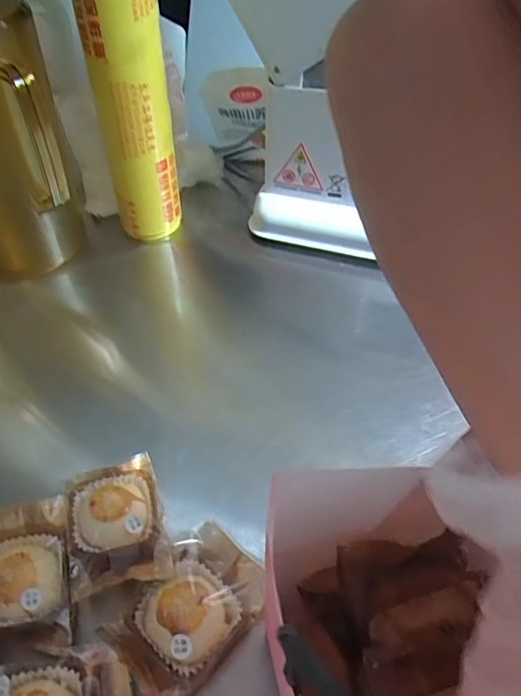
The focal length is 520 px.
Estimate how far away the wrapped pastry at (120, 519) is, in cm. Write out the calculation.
Edges: (141, 453), (141, 582)
Physical size: about 10.4 cm
Apparent size = 582 - 453 = 129 px
Depth = focal length * physical size / apparent size = 520 * 10.4 / 129 = 41.9 cm
